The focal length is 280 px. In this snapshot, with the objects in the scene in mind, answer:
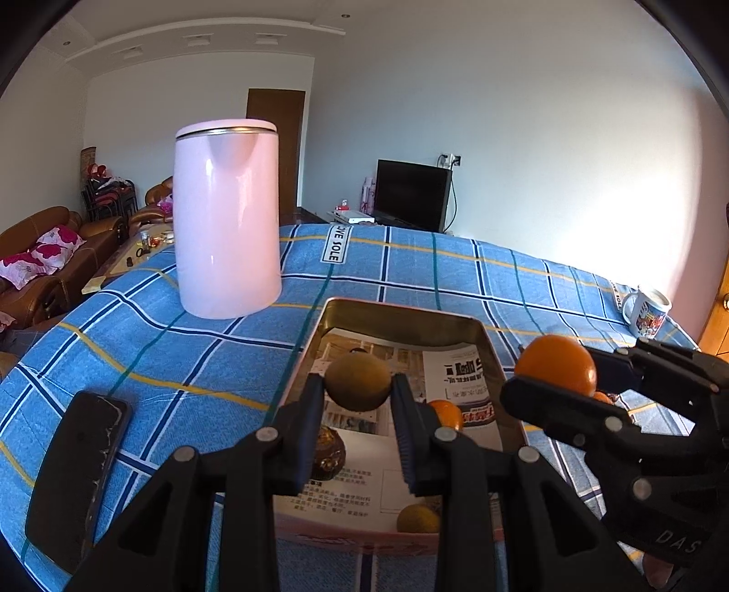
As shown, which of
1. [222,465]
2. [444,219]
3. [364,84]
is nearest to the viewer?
[222,465]

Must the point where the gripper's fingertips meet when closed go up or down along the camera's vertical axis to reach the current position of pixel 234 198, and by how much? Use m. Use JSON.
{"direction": "up", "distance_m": 0.146}

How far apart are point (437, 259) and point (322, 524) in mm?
398

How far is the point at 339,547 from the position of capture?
0.104m

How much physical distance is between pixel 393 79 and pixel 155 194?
3003mm

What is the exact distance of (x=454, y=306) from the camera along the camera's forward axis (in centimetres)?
36.3

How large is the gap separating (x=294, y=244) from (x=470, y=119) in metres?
1.633

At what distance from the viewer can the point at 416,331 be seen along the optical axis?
267 millimetres

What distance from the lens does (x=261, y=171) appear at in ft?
0.811

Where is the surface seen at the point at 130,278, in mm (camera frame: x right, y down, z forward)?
(-298, -44, 276)

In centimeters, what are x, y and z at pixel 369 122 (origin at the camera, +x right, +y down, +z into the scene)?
(12.4, -181.6, 223.3)

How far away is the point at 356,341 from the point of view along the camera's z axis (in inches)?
10.61

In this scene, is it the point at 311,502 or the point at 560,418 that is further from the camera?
the point at 311,502

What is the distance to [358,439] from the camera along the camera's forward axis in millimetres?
178

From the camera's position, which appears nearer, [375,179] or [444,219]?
[444,219]

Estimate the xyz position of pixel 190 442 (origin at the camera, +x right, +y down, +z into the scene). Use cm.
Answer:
(-11.3, 8.9, 14.9)

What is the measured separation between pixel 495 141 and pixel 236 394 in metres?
1.728

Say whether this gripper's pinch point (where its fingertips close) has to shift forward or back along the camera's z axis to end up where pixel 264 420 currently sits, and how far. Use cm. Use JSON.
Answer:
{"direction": "forward", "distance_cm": 4.9}

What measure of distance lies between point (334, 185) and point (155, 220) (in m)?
2.140

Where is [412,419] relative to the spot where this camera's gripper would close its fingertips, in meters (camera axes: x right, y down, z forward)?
(0.019, 0.001, -0.045)

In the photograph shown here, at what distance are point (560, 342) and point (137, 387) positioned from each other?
0.293 metres

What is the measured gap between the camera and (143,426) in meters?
0.150

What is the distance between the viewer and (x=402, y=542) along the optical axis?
0.296 feet

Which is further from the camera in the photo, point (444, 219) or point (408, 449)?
point (444, 219)

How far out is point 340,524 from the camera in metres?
0.122

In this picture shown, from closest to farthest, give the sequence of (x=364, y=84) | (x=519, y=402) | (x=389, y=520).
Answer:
(x=519, y=402) → (x=389, y=520) → (x=364, y=84)

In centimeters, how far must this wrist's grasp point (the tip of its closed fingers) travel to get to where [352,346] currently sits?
13.4
